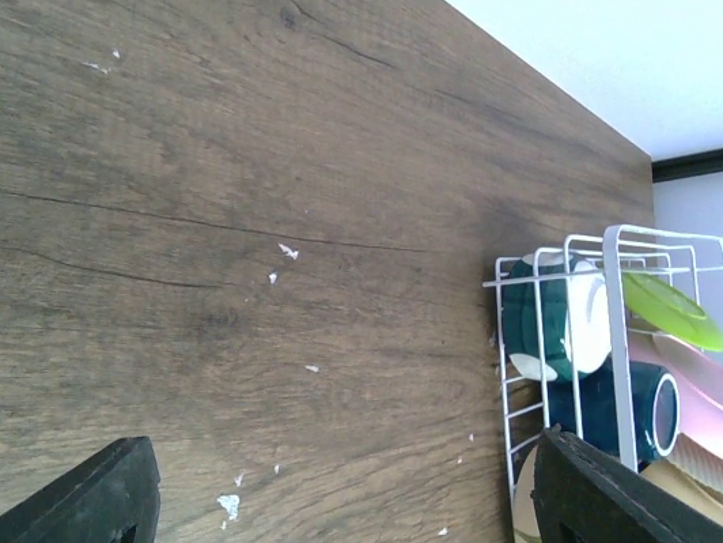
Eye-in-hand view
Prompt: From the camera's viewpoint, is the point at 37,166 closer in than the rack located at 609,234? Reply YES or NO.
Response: YES

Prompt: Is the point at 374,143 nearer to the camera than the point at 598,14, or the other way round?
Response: the point at 374,143

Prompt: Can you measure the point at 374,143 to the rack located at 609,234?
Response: ~0.177 meters

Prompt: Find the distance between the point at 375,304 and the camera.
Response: ~0.362 meters

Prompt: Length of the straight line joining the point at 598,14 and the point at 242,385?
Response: ~0.450 meters

